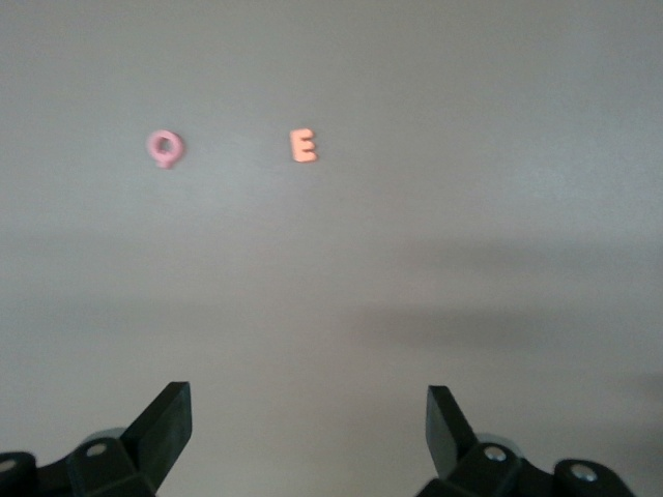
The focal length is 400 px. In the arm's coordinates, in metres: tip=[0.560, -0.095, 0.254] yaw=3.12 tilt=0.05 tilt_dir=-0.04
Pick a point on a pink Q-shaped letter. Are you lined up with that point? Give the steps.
Pink Q-shaped letter: at (164, 144)
Where the gripper would land: (338, 290)
Gap right in the picture ~ -0.174 m
Gap up in the picture ~ 0.155 m
Picture right, in the arm's axes = (cos(yaw), sin(yaw)) = (cos(3.12), sin(3.12)) = (-1.000, 0.022)
Picture up, in the arm's axes = (-sin(yaw), cos(yaw)) = (-0.022, -1.000)
Move = gap right * picture right + gap up * picture up = -0.174 * (-1.000, 0.022) + 0.155 * (-0.022, -1.000) = (0.171, -0.159) m
Goal = tip + move = (0.560, -0.095) + (0.171, -0.159) = (0.731, -0.254) m
Distance to move = sqrt(0.171**2 + (-0.159)**2) = 0.233 m
Lined up (within 0.02 m)? 0.233 >= 0.02, so no
